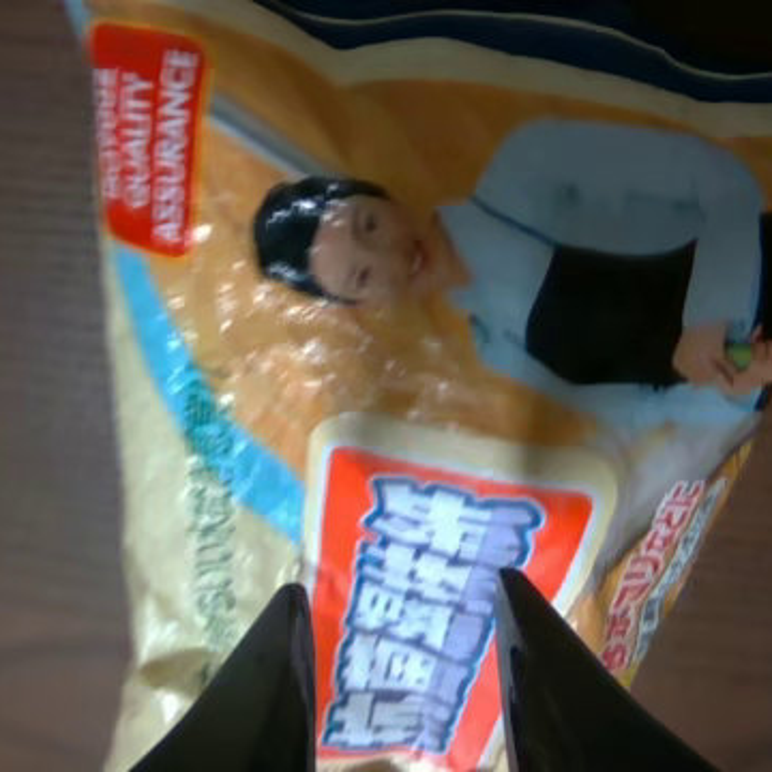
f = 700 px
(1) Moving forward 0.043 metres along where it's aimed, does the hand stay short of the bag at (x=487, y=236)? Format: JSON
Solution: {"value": false}
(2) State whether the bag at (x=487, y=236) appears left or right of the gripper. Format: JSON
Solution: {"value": "right"}
